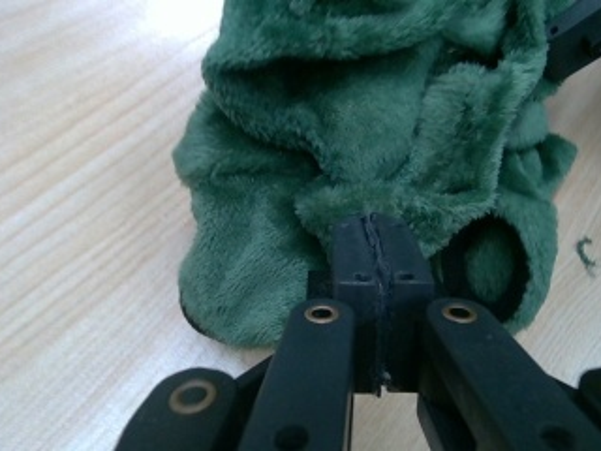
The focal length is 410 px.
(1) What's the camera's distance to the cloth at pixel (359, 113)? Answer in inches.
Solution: Approximately 5.0 in.
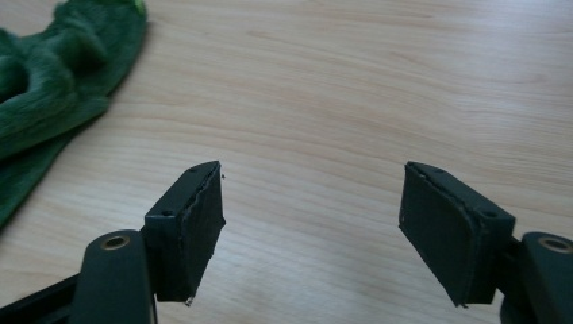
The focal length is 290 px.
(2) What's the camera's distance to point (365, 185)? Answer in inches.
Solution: Approximately 6.1 in.
